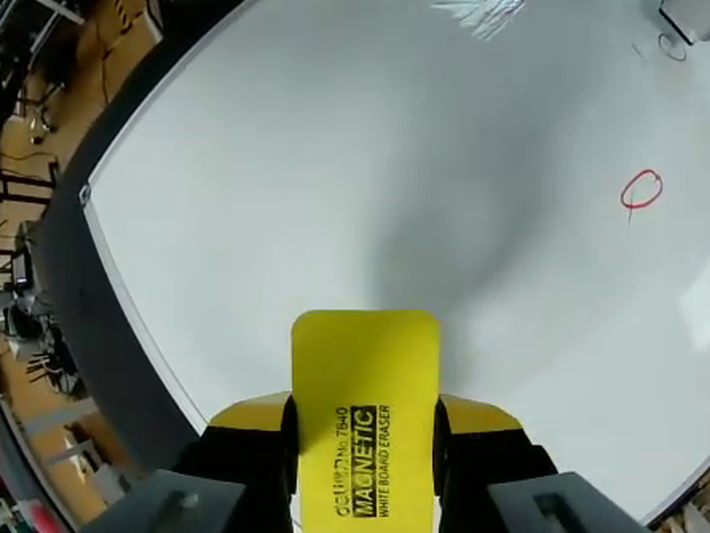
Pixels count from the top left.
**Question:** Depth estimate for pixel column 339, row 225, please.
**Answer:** 19.7 centimetres.

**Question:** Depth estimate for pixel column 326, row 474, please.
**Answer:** 8.9 centimetres.

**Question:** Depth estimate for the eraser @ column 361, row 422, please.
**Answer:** 9.3 centimetres.

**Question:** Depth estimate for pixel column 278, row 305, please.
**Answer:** 20.7 centimetres.

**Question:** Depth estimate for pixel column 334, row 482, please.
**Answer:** 8.8 centimetres.

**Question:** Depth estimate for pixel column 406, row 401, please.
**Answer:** 9.4 centimetres.

